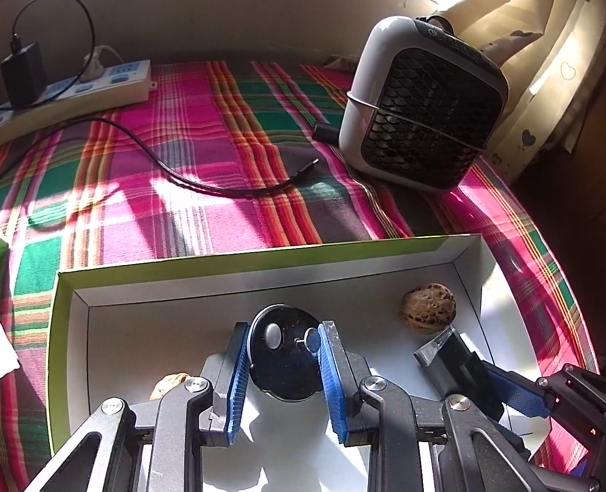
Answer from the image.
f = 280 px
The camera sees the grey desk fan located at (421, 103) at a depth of 0.164 m.
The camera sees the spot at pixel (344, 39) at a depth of 0.396 m.
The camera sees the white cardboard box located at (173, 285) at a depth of 0.116 m.
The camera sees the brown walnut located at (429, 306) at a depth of 0.135 m.
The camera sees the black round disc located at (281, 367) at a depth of 0.102 m.
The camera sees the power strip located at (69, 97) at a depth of 0.178 m.
